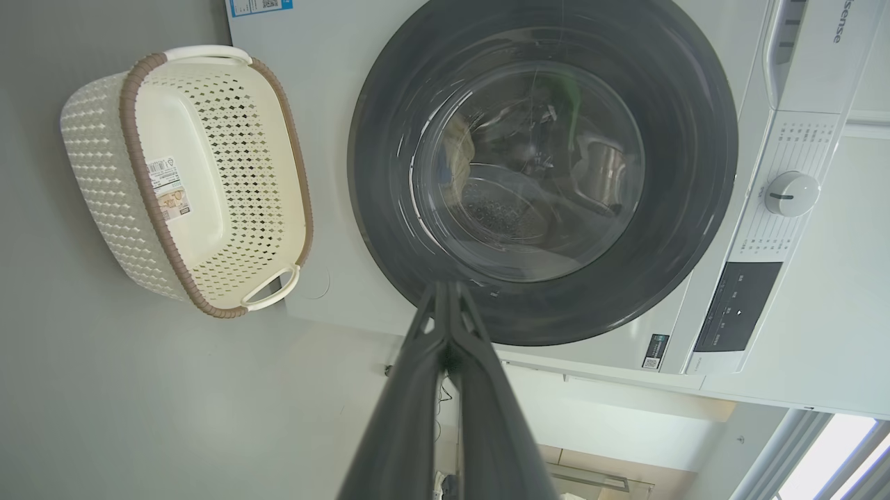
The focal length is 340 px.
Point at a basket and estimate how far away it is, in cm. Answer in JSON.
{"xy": [181, 136], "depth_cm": 43.9}
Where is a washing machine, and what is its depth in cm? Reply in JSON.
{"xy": [570, 148], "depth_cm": 45.7}
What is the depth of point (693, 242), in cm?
42.4
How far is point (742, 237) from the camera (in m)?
0.44
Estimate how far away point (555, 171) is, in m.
0.47
